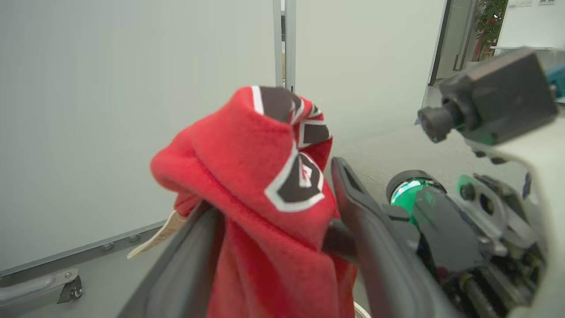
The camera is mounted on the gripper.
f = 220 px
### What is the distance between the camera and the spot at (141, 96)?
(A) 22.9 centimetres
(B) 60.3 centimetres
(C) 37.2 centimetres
(B) 60.3 centimetres

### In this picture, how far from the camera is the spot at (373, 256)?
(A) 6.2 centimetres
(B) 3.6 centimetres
(A) 6.2 centimetres

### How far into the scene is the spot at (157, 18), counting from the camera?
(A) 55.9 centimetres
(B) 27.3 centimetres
(A) 55.9 centimetres

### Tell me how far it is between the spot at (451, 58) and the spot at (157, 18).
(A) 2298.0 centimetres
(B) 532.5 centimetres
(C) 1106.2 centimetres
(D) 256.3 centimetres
(B) 532.5 centimetres

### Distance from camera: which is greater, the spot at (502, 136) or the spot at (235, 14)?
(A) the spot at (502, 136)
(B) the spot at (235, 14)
(B) the spot at (235, 14)

